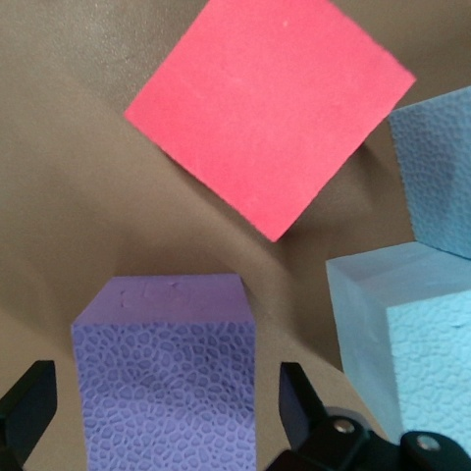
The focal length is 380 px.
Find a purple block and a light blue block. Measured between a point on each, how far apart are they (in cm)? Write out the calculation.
Purple block: pixel (163, 343), depth ≈ 12.3 cm
Light blue block: pixel (446, 134), depth ≈ 13.0 cm
Gap across the image ≈ 11.9 cm
Depth gap = 13.0 - 12.3 = 0.7 cm
Total distance = √(gap across the image² + depth gap²) = √(11.9² + 0.7²) = 11.9 cm
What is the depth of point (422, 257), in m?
0.15
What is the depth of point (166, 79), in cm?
11.0
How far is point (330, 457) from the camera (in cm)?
8.8
